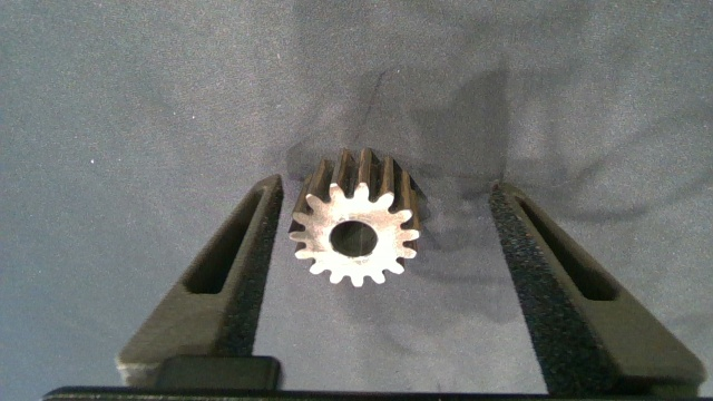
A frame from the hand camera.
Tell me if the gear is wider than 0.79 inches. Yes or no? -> yes
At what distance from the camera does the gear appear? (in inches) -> 4.8 inches.
